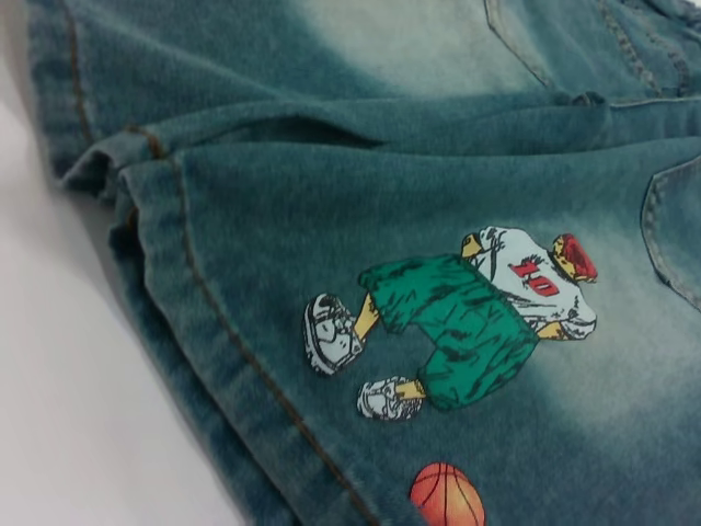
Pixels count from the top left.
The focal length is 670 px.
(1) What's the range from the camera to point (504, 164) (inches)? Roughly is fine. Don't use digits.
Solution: eleven inches
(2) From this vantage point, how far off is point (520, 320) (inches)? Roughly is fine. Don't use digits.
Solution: ten inches
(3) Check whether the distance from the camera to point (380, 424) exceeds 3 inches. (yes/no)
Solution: yes
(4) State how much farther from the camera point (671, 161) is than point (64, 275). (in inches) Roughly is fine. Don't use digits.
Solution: seven inches
